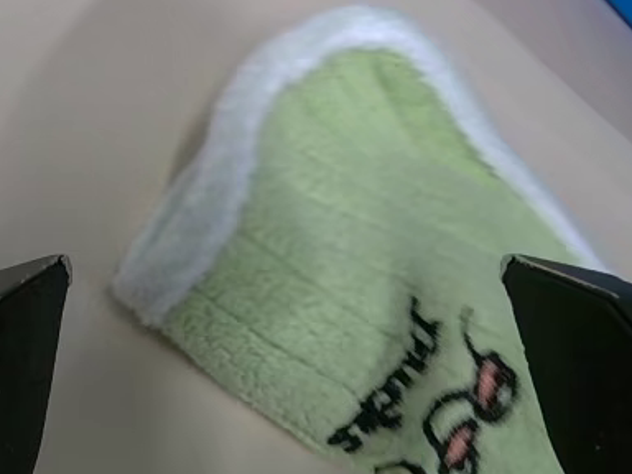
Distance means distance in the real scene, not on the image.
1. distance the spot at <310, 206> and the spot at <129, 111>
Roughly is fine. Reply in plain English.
Straight-line distance, the spot at <310, 206> to the spot at <129, 111>: 0.04 m.
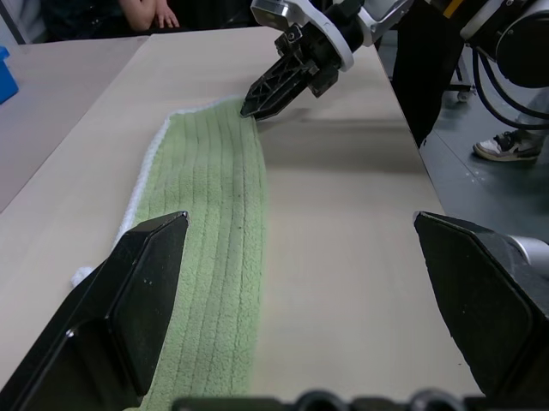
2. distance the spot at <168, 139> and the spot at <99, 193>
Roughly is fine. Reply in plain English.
Straight-line distance, the spot at <168, 139> to the spot at <99, 193>: 0.09 m.
